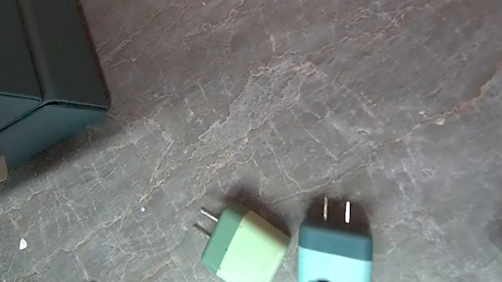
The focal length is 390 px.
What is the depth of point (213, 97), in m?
0.293
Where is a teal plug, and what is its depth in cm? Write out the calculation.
Location: (335, 250)
Edges: (298, 256), (371, 260)
Size in the image = sqrt((371 - 298)^2 + (260 - 256)^2) = 73 px
Physical size: about 4.0 cm
Distance from the camera = focal length * physical size / size in the image = 390 * 4.0 / 73 = 21.4 cm
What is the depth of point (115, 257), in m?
0.309
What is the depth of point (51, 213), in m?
0.336
